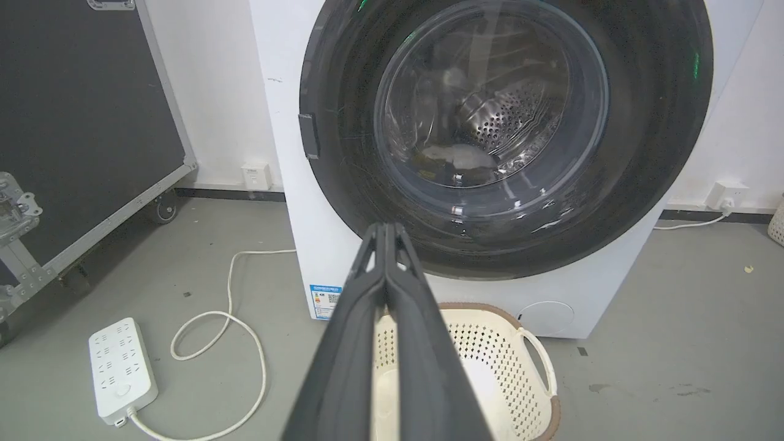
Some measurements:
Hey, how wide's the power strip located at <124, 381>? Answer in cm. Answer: Roughly 11.0 cm.
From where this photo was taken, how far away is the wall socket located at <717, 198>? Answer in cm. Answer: 97.4 cm from the camera.
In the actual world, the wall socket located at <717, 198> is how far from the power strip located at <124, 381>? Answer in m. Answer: ~1.754 m
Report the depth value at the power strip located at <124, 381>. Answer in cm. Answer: The camera is 56.9 cm from the power strip located at <124, 381>.
